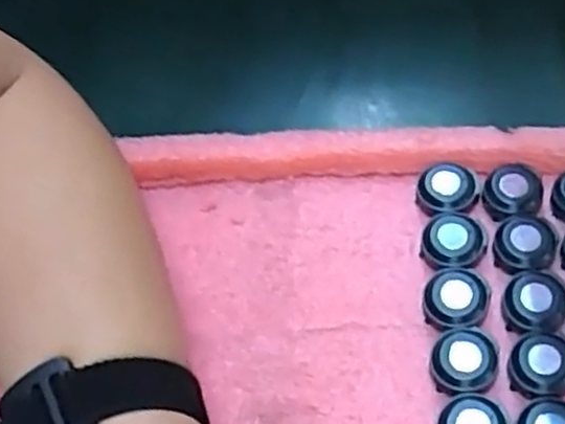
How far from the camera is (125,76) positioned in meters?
0.544

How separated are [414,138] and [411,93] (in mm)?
145

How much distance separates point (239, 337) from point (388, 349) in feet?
0.223

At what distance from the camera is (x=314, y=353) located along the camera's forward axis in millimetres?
344

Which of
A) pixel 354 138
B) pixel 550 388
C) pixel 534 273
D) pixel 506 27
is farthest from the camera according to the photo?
pixel 506 27

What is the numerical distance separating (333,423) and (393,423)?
0.085ft

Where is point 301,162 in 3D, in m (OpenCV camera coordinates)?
(0.011, -0.024, 0.393)

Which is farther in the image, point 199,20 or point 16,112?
point 199,20

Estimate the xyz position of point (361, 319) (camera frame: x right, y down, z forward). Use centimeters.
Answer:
(3.6, 4.9, 34.9)

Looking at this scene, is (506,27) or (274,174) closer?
(274,174)

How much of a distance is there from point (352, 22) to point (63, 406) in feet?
1.155

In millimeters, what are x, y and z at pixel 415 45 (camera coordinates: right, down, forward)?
(90, -111, 519)

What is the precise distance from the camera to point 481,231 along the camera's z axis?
1.167ft

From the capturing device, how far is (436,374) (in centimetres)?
31.9

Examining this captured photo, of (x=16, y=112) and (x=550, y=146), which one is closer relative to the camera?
(x=16, y=112)

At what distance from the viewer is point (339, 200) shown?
0.391m

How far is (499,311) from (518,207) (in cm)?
5.5

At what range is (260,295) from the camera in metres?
0.365

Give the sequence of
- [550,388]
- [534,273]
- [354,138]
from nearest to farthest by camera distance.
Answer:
[550,388]
[534,273]
[354,138]

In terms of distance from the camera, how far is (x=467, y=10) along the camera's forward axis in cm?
50.6

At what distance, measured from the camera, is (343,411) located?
0.327 meters

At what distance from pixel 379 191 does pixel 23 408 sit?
0.660 feet

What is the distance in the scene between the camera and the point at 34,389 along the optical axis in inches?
10.16
